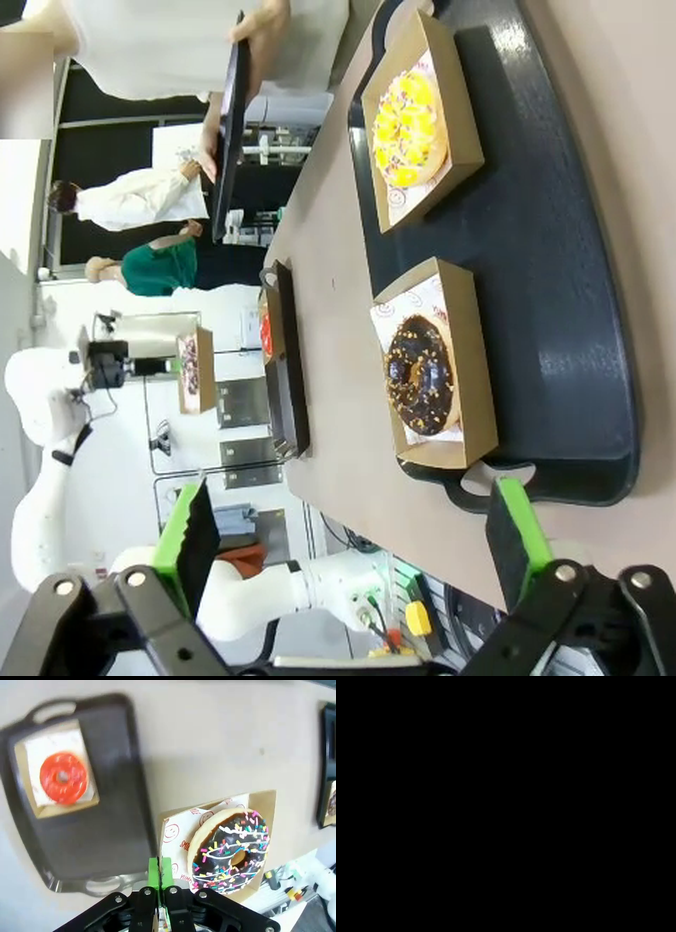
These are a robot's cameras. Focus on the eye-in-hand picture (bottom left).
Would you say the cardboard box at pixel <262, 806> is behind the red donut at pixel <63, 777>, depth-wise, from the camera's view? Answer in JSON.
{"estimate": false}

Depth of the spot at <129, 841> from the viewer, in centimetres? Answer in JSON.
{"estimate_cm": 38.1}

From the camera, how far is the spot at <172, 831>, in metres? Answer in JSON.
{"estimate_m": 0.146}

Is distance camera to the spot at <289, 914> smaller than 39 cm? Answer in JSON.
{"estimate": false}

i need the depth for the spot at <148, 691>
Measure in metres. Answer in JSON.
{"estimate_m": 0.291}

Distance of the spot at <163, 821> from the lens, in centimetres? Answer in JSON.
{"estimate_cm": 13.8}

